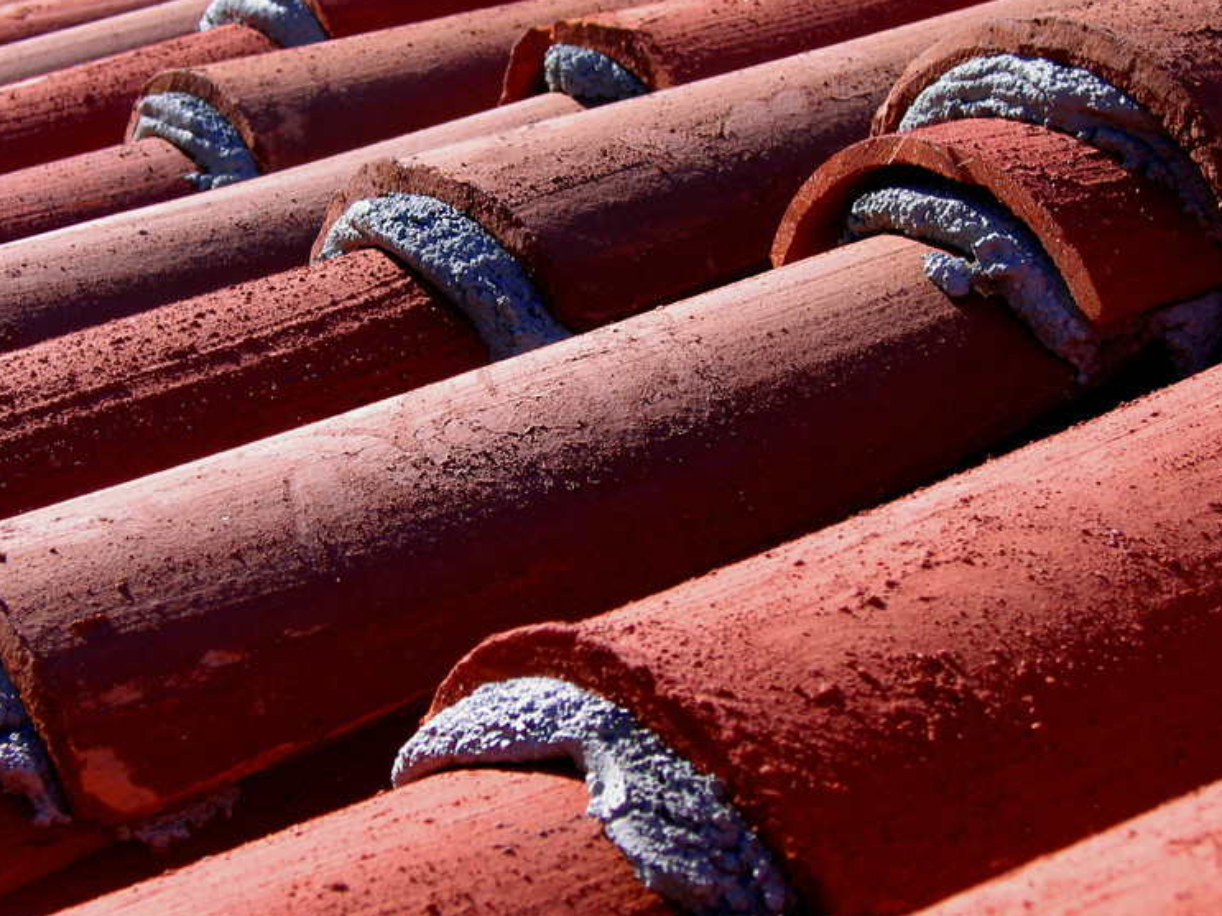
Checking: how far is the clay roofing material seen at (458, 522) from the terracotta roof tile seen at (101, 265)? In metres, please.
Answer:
0.291
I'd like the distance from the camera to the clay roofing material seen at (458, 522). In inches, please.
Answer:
30.0
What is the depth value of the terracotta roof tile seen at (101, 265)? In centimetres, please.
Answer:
99.1
